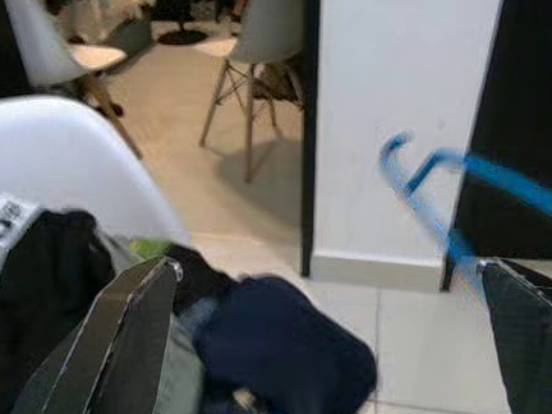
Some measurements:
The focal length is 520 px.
the depth at the clothes seen at [38, 298]? Answer in cm.
Answer:
33.7cm
What distance is there between the clothes seen at [38, 298] and the spot at [251, 359]? Answer in cm.
Answer:
14.2cm
What's the distance from my viewpoint to the spot at [30, 410]? Answer in cm.
Answer:
7.1cm
Please report the distance between the lens and the spot at [337, 406]. Answer in cm.
Answer:
35.5cm
